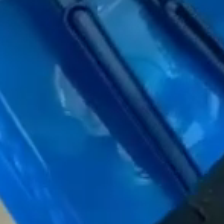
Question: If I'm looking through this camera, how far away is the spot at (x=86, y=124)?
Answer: It's roughly 157 millimetres from the lens.

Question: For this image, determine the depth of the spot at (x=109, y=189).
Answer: 158 millimetres, roughly.

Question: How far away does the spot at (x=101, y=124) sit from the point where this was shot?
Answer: The depth is 158 millimetres.

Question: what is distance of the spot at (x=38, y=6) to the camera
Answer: Roughly 151 millimetres from the viewpoint.

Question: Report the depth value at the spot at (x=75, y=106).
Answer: The spot at (x=75, y=106) sits about 156 millimetres away.

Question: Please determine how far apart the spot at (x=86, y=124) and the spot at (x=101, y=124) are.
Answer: Best guess: 5 millimetres.

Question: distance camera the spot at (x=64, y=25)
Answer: Somewhere near 151 millimetres.

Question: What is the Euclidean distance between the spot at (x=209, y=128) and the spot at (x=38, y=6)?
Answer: My estimate is 69 millimetres.

